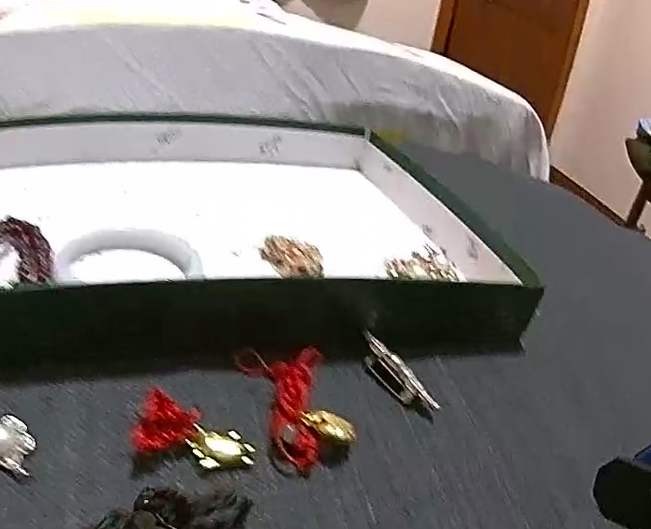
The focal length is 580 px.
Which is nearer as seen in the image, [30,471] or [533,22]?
[30,471]

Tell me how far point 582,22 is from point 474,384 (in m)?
2.801

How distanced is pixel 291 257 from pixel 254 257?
2.0 centimetres

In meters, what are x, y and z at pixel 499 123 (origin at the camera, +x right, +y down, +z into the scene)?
(0.242, -0.200, 0.748)

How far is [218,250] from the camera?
0.294 metres

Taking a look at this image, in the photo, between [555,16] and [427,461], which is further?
[555,16]

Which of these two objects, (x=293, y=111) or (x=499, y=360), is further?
(x=293, y=111)

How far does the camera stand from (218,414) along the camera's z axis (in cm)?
19.6

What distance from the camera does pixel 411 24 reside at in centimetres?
220.0

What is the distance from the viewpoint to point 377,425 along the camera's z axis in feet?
0.697

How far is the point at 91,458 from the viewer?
0.539 feet

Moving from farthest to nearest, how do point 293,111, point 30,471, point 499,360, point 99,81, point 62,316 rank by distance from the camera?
point 293,111 → point 99,81 → point 499,360 → point 62,316 → point 30,471

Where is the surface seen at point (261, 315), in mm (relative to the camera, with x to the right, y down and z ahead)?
(-25, 20, 222)

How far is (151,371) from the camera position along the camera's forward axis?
20.6cm

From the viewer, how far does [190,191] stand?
0.351 metres

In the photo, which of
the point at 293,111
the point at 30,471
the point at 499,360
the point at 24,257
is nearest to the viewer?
the point at 30,471

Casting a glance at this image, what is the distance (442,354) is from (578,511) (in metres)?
0.097

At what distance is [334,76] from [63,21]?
0.299 meters

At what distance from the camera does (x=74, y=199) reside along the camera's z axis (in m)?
0.313

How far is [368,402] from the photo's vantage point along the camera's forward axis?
0.223 meters

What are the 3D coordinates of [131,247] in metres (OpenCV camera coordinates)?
(-0.095, -0.010, 0.277)

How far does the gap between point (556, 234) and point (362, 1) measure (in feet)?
6.108

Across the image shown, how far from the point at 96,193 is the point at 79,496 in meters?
0.219
